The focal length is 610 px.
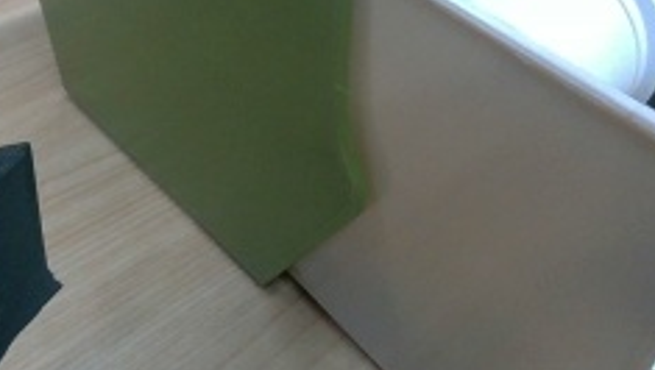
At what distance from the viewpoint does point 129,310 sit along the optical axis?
0.573 feet

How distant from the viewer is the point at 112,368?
0.163 meters

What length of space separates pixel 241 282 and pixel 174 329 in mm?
24

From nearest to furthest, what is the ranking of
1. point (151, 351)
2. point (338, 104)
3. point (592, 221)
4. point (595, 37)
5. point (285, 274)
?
1. point (592, 221)
2. point (338, 104)
3. point (595, 37)
4. point (151, 351)
5. point (285, 274)

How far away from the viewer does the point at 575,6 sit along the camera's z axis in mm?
143

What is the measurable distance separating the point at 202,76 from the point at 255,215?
4.0cm

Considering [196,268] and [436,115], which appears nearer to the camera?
[436,115]

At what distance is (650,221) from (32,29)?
264 mm

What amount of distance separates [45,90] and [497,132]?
0.206 meters

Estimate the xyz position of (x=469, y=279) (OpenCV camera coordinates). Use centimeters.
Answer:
(2.3, 1.6, 10.3)

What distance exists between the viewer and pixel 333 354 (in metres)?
0.172

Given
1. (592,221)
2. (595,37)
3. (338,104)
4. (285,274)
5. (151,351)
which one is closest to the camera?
(592,221)

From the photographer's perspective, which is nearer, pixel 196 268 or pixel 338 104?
pixel 338 104

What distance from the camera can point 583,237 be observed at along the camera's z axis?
3.20 inches

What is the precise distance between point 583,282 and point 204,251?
129mm

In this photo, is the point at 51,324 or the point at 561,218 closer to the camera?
the point at 561,218

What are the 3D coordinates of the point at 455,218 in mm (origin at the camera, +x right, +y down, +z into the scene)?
(20, 5, 98)

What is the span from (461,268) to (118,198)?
0.135 meters

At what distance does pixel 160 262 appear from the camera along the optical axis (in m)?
0.186

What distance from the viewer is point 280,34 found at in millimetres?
113

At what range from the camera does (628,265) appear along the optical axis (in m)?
0.078

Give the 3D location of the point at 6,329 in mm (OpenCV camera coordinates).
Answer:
(-43, 19, 78)

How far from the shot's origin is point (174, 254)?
0.189m
